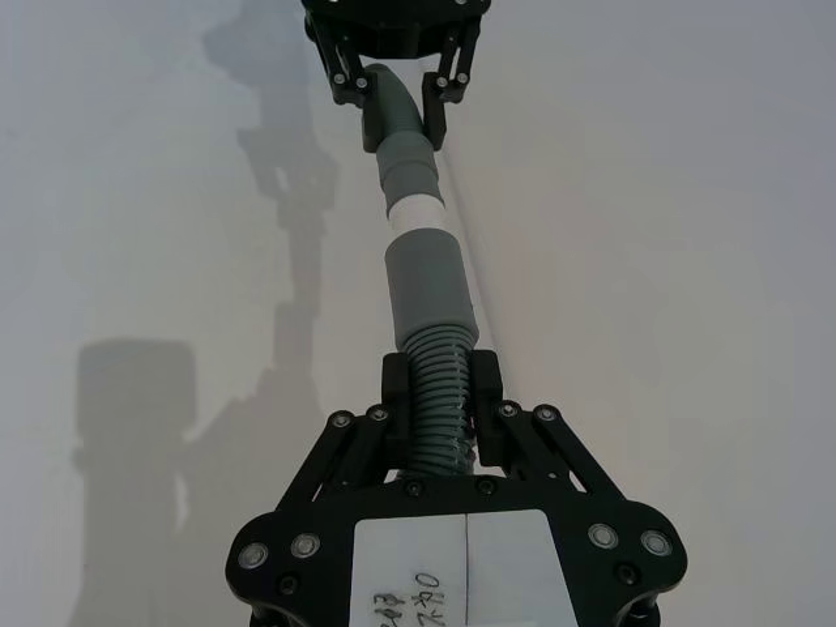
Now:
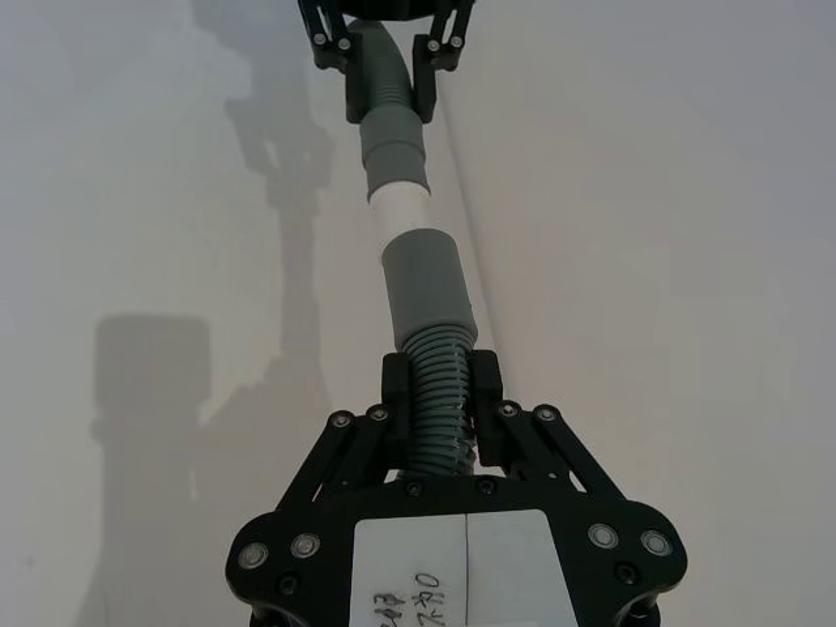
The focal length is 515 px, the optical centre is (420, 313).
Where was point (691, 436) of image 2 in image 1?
[682, 435]
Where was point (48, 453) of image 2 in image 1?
[94, 459]
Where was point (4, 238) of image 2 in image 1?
[48, 264]
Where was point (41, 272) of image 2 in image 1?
[81, 294]
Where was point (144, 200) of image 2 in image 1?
[169, 226]
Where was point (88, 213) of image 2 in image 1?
[119, 239]
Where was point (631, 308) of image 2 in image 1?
[621, 316]
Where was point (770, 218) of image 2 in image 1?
[745, 228]
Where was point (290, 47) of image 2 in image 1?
[295, 80]
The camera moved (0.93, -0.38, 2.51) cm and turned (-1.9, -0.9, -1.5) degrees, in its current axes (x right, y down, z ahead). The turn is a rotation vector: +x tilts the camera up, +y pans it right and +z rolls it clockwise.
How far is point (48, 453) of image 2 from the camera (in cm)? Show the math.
In image 1: (94, 459)
Lens distortion: small
Corrected for the turn = (94, 459) rotated by (1.9, 0.9, 1.5) degrees = (104, 431)
Shift in x = 104 - 48 = 56 px
Pixels from centre = 104 - 420 = -316 px
Depth = (focal length × move right - pixels from centre × move ahead) / shift = (515 × 0.93 - (-316) × 2.51) / 56 = (478.95 - (-793.16)) / 56 = 1272.11 / 56 = 22.7 cm
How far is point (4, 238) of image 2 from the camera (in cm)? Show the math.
In image 1: (48, 264)
Lens distortion: small
Corrected for the turn = (48, 264) rotated by (1.9, 0.9, 1.5) degrees = (60, 238)
Shift in x = 60 - 4 = 56 px
Pixels from centre = 60 - 420 = -360 px
Depth = (focal length × move right - pixels from centre × move ahead) / shift = (515 × 0.93 - (-360) × 2.51) / 56 = (478.95 - (-903.6)) / 56 = 1382.55 / 56 = 24.7 cm
